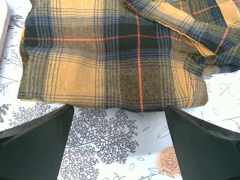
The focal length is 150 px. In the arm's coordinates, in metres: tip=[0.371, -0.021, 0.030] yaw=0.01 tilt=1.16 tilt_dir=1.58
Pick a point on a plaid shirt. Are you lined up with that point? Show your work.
Plaid shirt: at (113, 56)
Going straight down, the gripper lands at: (119, 108)
Gap right in the picture ≈ -0.007 m
Gap up in the picture ≈ 0.055 m
Picture right, in the arm's axes = (cos(yaw), sin(yaw)) = (cos(0.01), sin(0.01)) = (1.000, 0.010)
Picture up, in the arm's axes = (-sin(yaw), cos(yaw)) = (-0.010, 1.000)
Move = gap right × picture right + gap up × picture up = -0.007 × (1.000, 0.010) + 0.055 × (-0.010, 1.000) = (-0.008, 0.055) m
New position = tip + move = (0.371, -0.021) + (-0.008, 0.055) = (0.363, 0.034) m
Distance to move = √((-0.008)² + 0.055²) = 0.056 m
Lined up (within 0.02 m)? 0.056 ≥ 0.02, so no
